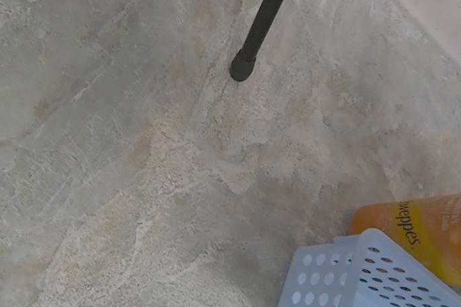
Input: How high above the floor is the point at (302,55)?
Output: 0.0 cm
